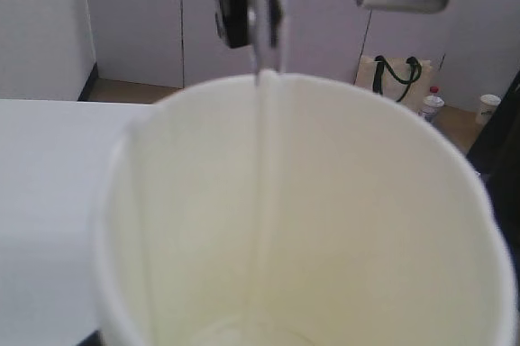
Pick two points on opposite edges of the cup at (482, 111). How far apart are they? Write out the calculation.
Actual span ≈ 14.4 cm
Edges: (476, 122), (493, 95)
Apparent span = √((493 − 476)² + (122 − 95)²) = 32 px
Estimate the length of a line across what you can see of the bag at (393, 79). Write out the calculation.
Actual span ≈ 34.1 cm
Edges: (357, 70), (429, 88)
Apparent span = √((429 − 357)² + (88 − 70)²) = 74 px
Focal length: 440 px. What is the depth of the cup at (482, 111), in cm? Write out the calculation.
Distance = focal length × actual span ÷ apparent span = 440 × 14.4 ÷ 32 = 198.0 cm
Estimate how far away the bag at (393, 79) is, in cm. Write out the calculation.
Distance = focal length × actual span ÷ apparent span = 440 × 34.1 ÷ 74 = 202.8 cm
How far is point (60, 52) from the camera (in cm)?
141.2
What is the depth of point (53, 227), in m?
0.31
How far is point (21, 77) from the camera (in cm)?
113.6
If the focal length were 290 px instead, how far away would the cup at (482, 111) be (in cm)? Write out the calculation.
Distance = focal length × actual span ÷ apparent span = 290 × 14.4 ÷ 32 = 130.5 cm
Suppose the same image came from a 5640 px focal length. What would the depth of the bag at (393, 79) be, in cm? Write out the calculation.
Distance = focal length × actual span ÷ apparent span = 5640 × 34.1 ÷ 74 = 2599.0 cm
